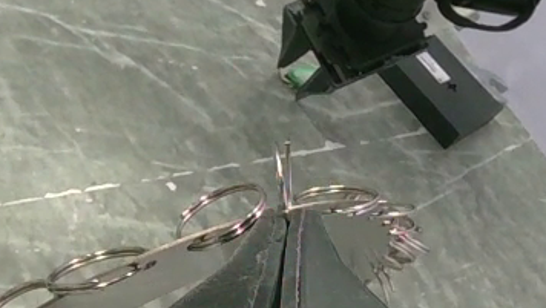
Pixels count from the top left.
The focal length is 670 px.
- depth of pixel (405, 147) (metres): 0.629
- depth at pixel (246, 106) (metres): 0.570
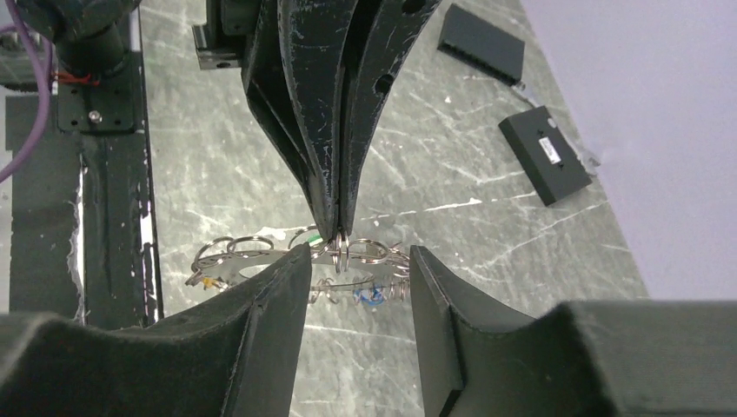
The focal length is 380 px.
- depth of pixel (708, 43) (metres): 0.526
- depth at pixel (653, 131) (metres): 0.600
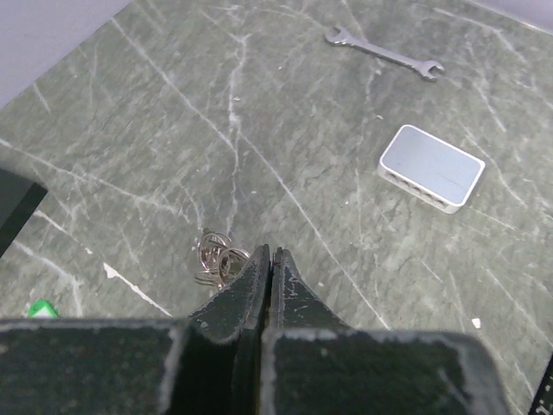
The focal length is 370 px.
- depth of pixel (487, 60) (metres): 0.501
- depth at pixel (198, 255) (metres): 0.411
